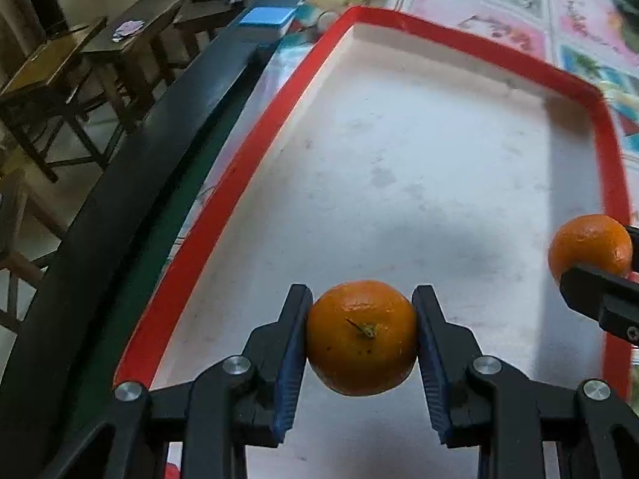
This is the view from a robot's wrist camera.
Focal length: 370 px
To fit around the small orange @ (360, 328), the fingers should spread 1.1 in.
